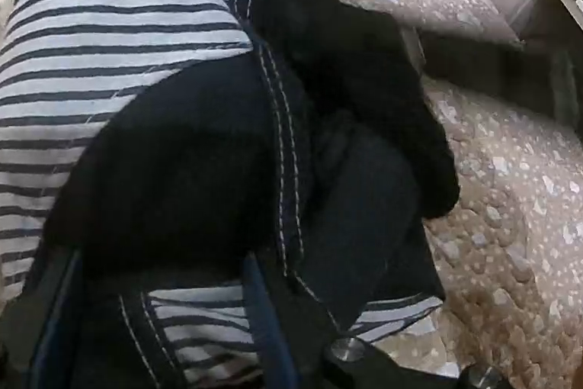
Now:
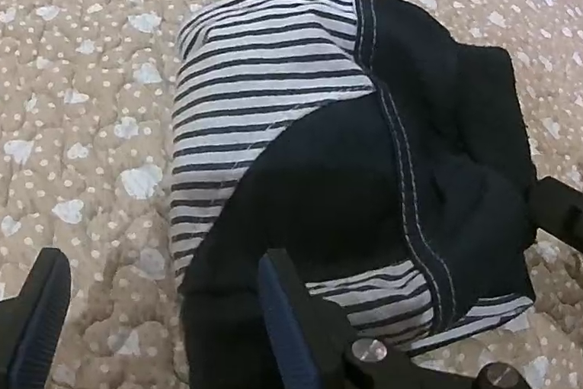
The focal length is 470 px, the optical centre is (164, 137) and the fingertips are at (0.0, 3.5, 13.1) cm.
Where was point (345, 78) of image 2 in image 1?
[216, 33]
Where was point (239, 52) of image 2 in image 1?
out of view
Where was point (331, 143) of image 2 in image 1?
[196, 112]
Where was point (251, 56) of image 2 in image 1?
[98, 3]
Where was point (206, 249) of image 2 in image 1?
[39, 247]
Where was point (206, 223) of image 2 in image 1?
[38, 217]
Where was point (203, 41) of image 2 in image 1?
out of view
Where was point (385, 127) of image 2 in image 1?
[263, 94]
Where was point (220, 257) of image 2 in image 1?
[50, 252]
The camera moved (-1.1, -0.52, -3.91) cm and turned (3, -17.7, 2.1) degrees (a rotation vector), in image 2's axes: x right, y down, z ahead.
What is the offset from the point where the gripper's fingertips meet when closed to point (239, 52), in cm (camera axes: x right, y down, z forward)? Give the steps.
In image 1: out of view, so can't triangulate
Depth by eye ~ 17.9 cm
Right of the camera = (x - centre x) * depth / focal length = (239 - 164) * 17.9 / 470 = 2.9 cm
Down from the camera = (y - centre y) * depth / focal length = (52 - 137) * 17.9 / 470 = -3.2 cm
From the fingertips = (right, down, depth) - fingertips = (2.9, -3.2, 17.9) - (0.0, 3.5, 13.1) = (2.9, -6.7, 4.8) cm
Between the fingers? no
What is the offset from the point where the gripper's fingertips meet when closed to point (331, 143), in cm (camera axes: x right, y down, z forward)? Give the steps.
In image 1: (196, 112)
Lens distortion: too large to triangulate
Depth by eye ~ 15.4 cm
Right of the camera ~ 5.7 cm
Down from the camera ~ 0.2 cm
From the fingertips = (right, down, depth) - fingertips = (5.7, 0.2, 15.4) - (0.0, 3.5, 13.1) = (5.7, -3.3, 2.3) cm
Between the fingers? no
